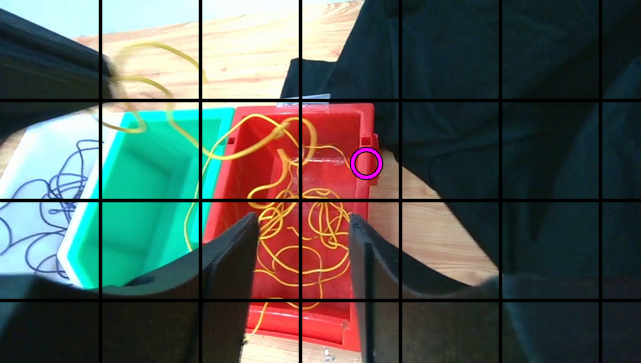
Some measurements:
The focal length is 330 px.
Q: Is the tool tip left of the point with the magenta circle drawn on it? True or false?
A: True
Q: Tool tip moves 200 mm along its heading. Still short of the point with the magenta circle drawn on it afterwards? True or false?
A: False
